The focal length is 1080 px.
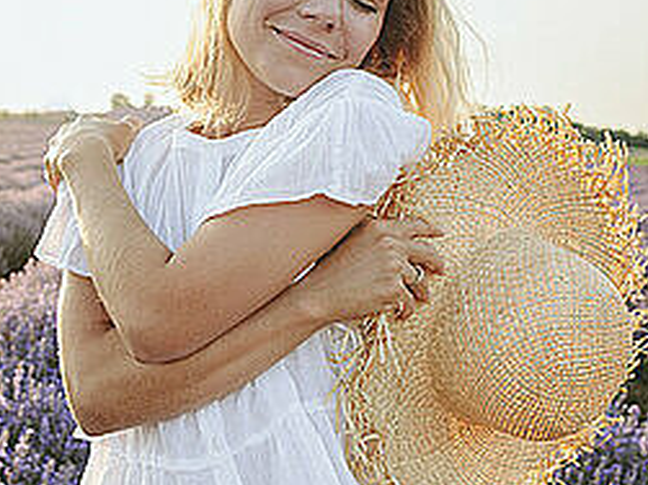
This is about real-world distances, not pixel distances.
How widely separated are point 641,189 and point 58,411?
14783 mm

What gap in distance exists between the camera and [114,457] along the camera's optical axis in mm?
1253

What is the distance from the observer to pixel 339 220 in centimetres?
109

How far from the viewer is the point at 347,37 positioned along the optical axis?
1.21 metres

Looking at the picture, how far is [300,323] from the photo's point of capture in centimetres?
108

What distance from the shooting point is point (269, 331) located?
1075 mm

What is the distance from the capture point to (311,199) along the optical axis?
3.49 ft

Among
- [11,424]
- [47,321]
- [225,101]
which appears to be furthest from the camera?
[47,321]

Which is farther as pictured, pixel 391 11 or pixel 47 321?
pixel 47 321

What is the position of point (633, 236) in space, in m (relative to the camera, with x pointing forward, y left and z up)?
(1.32, -0.37, 0.01)

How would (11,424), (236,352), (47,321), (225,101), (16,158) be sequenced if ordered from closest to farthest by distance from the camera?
1. (236,352)
2. (225,101)
3. (11,424)
4. (47,321)
5. (16,158)

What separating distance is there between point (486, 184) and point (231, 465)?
0.42 metres

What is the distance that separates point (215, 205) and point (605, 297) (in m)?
0.43

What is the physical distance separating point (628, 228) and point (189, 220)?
1.72 feet

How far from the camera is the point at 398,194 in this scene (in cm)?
117

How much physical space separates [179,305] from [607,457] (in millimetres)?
2074

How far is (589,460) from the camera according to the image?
2.85 meters

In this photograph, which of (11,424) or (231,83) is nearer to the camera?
(231,83)

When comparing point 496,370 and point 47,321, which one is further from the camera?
point 47,321

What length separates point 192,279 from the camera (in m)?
1.04

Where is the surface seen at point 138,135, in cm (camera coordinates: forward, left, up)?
(133, 23, 13)

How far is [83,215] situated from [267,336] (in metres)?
0.26

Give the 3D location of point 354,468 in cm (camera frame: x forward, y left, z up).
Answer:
(112, -3, -23)
